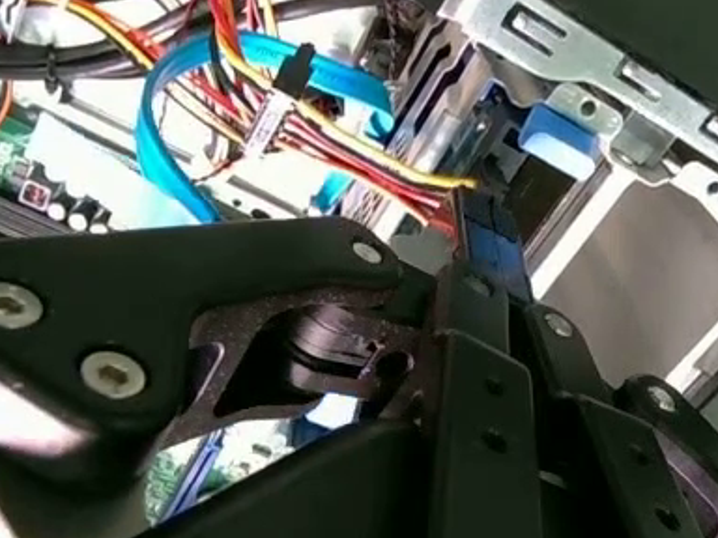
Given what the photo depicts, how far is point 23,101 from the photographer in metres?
0.317

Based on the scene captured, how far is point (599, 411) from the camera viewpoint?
98 millimetres

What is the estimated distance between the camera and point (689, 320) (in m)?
0.209

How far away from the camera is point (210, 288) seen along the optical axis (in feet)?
0.298

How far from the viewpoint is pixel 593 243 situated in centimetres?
29.5

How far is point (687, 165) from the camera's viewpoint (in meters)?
0.160

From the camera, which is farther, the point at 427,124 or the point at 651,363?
the point at 651,363

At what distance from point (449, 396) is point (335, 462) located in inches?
0.62

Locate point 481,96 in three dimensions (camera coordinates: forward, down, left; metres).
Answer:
(0.168, -0.039, -0.028)

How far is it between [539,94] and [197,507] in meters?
0.117

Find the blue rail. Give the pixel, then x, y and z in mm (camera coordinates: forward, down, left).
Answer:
(560,141), at (154, -27, -42)

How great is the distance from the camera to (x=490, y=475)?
0.254 feet

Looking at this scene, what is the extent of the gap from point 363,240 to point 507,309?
0.027 m

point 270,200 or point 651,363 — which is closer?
point 651,363

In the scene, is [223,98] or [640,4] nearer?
[640,4]

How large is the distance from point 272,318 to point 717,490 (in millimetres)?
70

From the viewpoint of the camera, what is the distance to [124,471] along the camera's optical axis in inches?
2.86

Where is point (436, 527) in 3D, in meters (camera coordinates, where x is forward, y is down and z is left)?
(0.068, 0.024, -0.007)
